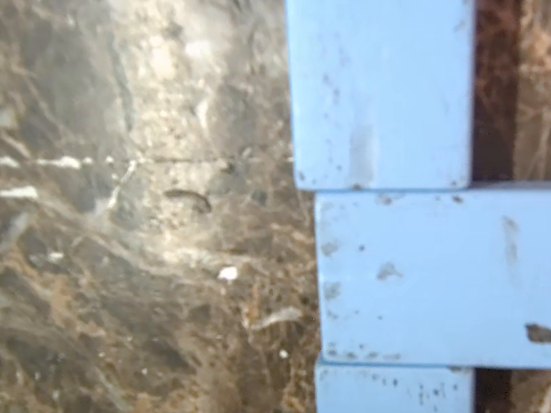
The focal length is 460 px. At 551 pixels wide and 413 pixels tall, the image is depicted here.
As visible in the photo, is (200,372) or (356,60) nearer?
(356,60)

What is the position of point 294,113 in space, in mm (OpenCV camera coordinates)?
(4, -13, 75)

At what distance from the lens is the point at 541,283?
0.066 meters

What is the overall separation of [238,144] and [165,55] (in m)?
0.020

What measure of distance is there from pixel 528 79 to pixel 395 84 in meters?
0.026

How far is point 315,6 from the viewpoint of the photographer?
0.071m

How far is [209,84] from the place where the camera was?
94mm

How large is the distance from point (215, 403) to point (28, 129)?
64 millimetres

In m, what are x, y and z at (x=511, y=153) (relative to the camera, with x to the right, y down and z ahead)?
(0.043, -0.009, 0.077)

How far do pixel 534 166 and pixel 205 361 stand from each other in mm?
77

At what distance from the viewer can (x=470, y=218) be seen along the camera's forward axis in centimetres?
6.8

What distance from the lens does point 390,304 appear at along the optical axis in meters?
0.074

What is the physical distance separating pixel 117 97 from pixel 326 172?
1.85 inches

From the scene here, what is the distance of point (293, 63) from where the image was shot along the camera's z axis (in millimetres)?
74

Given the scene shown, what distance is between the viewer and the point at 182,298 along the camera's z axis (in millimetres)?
103

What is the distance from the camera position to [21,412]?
12.1 centimetres

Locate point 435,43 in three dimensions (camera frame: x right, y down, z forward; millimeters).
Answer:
(24, -23, 66)

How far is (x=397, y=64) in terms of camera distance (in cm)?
6.9

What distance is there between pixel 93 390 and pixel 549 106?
11.0 centimetres

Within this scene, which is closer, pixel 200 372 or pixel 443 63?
pixel 443 63

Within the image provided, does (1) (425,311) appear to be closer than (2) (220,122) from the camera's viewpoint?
Yes
